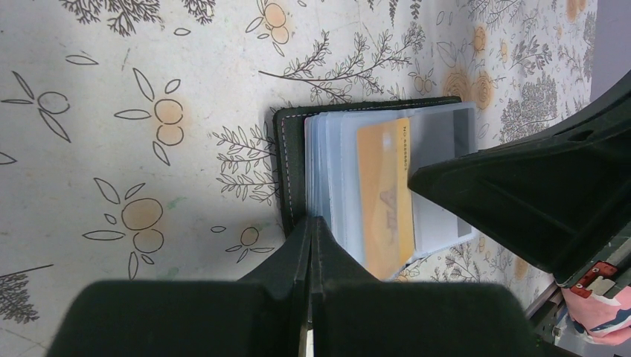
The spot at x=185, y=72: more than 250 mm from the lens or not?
no

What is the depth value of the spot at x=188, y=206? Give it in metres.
roughly 0.119 m

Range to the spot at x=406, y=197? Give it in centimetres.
roughly 18.4 cm

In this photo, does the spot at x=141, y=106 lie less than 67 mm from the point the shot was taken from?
no

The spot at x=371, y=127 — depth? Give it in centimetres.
roughly 15.4 cm

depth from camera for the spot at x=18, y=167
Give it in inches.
roughly 3.5 in

